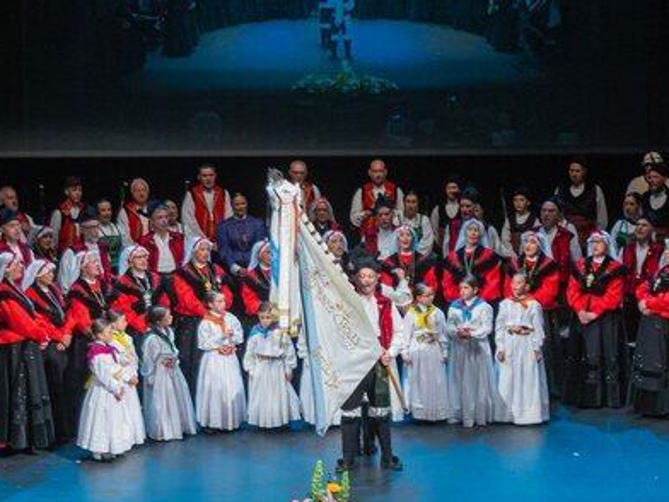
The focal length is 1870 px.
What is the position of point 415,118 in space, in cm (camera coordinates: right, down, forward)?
(77, -126, 1790)

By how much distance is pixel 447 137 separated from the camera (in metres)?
17.9

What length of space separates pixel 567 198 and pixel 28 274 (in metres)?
4.95

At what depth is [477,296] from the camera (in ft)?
48.2

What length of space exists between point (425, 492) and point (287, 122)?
5.96 m

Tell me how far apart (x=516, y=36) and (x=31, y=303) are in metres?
6.13

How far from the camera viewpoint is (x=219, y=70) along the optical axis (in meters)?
17.9

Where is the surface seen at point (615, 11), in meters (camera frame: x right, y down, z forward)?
(2.67, -2.28, 17.77)

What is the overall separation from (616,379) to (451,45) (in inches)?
167

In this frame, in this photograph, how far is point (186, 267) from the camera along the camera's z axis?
14602 millimetres

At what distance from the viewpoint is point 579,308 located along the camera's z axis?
14952 mm

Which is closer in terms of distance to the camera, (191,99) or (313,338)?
(313,338)

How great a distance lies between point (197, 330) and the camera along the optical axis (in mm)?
14662

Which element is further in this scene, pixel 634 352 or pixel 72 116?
pixel 72 116

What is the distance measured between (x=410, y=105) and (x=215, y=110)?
1.86 meters

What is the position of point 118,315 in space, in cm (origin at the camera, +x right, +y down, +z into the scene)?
(-158, 47, 1371)

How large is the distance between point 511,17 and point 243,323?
14.1 ft

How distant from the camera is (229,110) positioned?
58.8 feet

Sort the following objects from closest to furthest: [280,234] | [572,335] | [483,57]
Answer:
[280,234] < [572,335] < [483,57]

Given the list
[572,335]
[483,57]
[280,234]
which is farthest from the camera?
[483,57]

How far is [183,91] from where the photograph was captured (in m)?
17.9

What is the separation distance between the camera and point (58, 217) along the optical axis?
1609 centimetres

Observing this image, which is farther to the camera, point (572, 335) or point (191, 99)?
point (191, 99)
